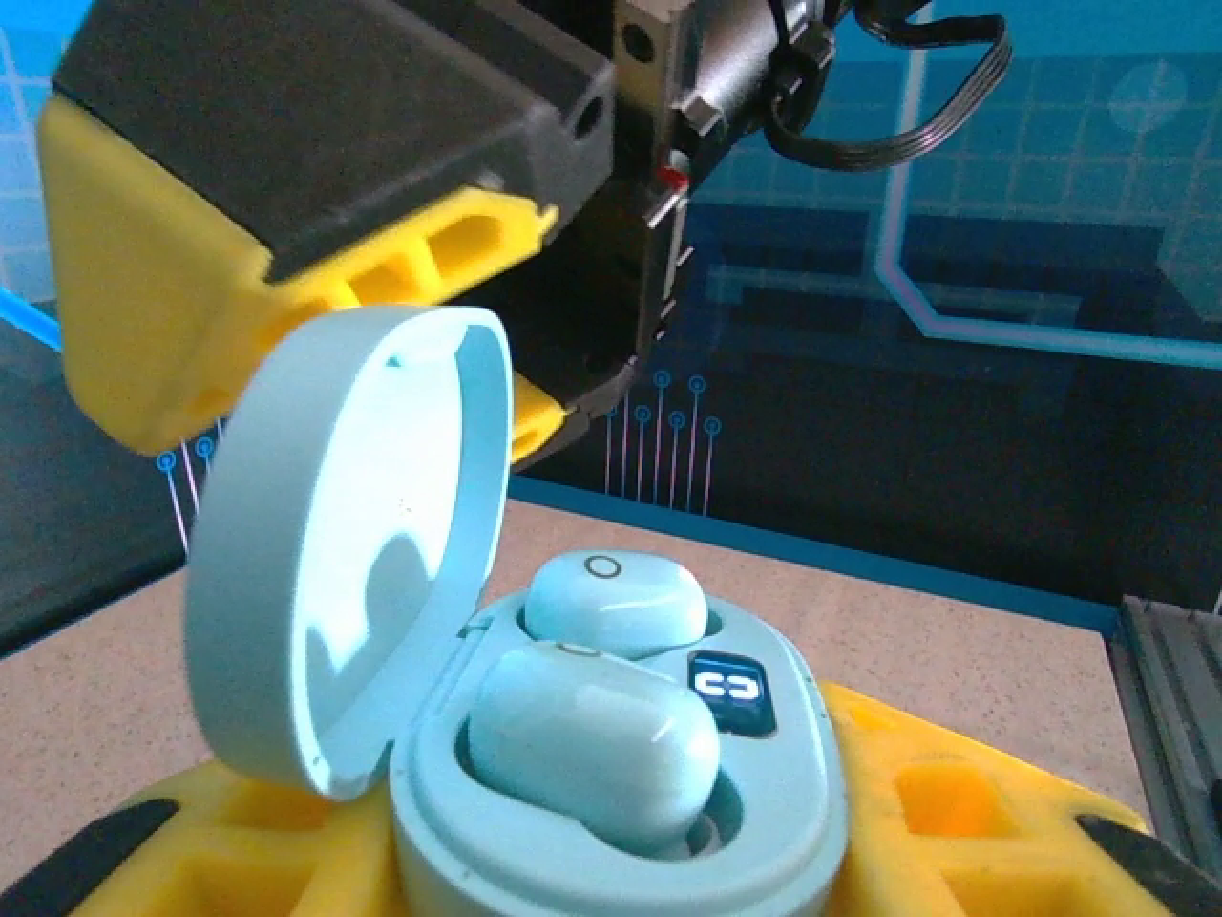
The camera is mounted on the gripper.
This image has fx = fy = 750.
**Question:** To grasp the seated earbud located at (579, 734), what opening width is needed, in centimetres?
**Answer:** ~1.3 cm

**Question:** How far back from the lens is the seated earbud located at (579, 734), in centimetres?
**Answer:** ~5.6 cm

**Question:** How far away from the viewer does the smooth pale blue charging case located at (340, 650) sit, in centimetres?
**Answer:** ~7.2 cm

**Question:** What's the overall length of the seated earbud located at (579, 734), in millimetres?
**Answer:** ~20 mm

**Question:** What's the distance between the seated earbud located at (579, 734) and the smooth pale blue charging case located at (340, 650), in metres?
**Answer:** ~0.029 m

